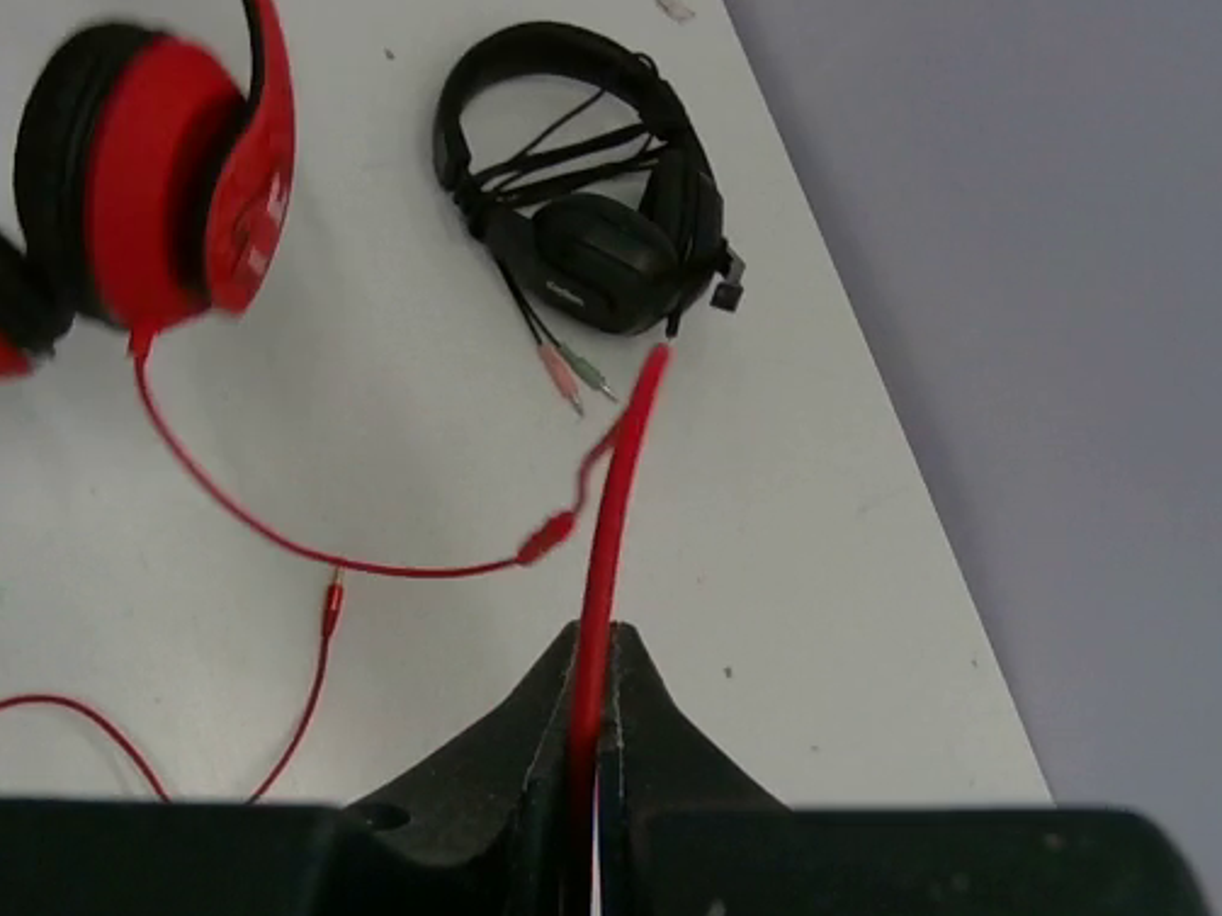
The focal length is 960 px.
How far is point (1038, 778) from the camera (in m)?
0.66
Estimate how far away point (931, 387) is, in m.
0.67
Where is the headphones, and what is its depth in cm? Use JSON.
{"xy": [625, 268], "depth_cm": 50.6}
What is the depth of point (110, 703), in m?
0.40
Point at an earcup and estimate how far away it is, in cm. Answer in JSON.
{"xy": [74, 86], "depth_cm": 24.7}
